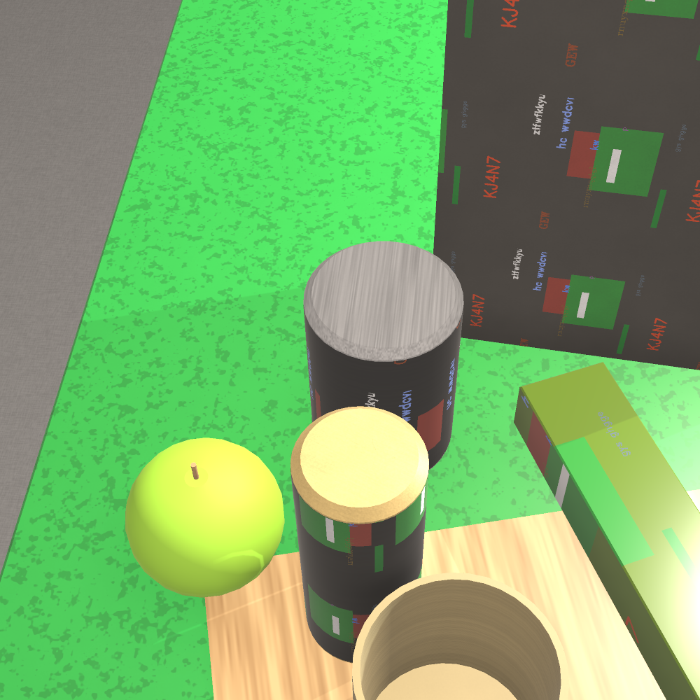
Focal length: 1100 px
### Which is the far one, the can at (357, 517) or the surface at (254, 557)?
the surface at (254, 557)

### How far back from the lens is the surface at (399, 533)?
0.417 m

### please estimate depth for the surface at (158, 264)
0.669 m

### The surface at (699, 358) from the can at (357, 517), distance?
0.281 m

### Who's closer to the camera, the surface at (699, 358) or the surface at (12, 330)?
the surface at (699, 358)

